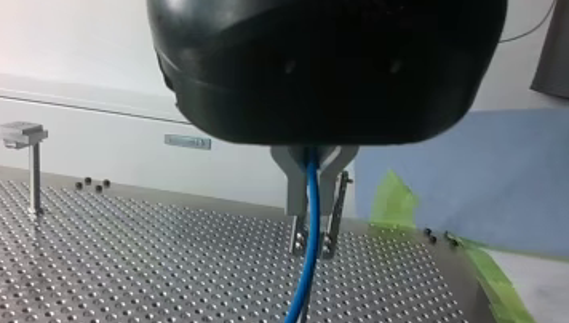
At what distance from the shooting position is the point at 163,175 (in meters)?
1.200

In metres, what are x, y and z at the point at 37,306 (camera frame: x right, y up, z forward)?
(-0.215, -0.126, 0.413)

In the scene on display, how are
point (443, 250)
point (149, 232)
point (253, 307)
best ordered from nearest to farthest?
point (253, 307), point (149, 232), point (443, 250)

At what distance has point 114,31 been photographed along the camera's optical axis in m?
1.345

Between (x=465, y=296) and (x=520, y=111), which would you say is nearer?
(x=465, y=296)

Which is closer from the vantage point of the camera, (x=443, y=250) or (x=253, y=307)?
(x=253, y=307)

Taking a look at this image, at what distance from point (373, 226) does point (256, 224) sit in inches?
7.22

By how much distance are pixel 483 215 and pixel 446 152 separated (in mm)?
193

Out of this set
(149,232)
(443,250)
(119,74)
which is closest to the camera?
(149,232)

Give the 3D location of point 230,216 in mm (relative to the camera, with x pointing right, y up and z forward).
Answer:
(-76, -78, 684)

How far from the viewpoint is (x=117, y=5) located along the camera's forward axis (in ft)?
4.361

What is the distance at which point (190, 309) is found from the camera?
0.440 metres

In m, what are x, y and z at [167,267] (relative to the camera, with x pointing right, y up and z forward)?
(-0.126, -0.114, 0.513)

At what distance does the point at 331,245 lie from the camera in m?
0.341

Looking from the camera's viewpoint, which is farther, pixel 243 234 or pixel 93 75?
pixel 93 75

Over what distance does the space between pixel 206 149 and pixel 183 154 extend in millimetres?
61

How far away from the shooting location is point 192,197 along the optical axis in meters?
0.739

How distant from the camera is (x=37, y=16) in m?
1.341

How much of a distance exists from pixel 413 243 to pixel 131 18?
1018 millimetres

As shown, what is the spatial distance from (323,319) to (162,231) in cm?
24.7

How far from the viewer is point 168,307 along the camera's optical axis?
439 mm

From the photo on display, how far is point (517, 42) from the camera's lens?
1.284 metres

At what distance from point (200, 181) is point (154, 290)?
2.440 ft
